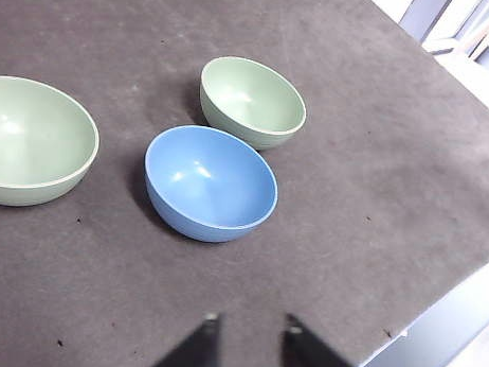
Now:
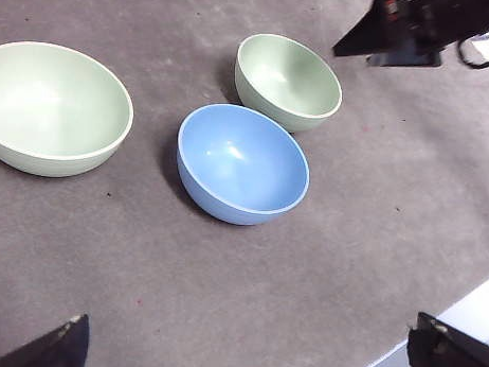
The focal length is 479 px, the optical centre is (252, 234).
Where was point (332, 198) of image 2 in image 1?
[304, 211]
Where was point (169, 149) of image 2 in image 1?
[138, 172]
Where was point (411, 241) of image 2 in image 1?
[383, 248]
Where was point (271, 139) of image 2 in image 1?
[239, 157]
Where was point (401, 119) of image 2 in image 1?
[367, 131]
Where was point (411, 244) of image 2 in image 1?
[383, 251]
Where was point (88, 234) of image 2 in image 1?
[59, 261]
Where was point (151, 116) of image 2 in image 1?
[118, 141]
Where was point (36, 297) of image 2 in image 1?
[8, 327]
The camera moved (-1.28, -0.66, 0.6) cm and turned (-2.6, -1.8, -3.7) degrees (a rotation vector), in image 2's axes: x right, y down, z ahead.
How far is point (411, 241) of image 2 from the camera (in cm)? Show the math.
Same point in image 1: (383, 248)
Lens distortion: small
With the camera's turn undone = (383, 248) rotated by (2.6, 1.8, 3.7) degrees = (399, 235)
Parallax in x = 399 - 411 = -12 px
Pixels from centre = 399 - 252 = 147 px
Depth = (focal length * move right - pixels from centre * move ahead) / parallax = (479 * (-1.28) - 147 * 0.6) / (-12) = (-613.12 - 88.2) / (-12) = -701.32 / (-12) = 58.4 cm
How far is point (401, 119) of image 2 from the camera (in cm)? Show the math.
Same point in image 1: (367, 131)
Lens distortion: small
With the camera's turn undone = (367, 131) rotated by (2.6, 1.8, 3.7) degrees = (392, 115)
Parallax in x = 392 - 401 = -9 px, too small to triangulate
Estimated depth ~ 73.2 cm
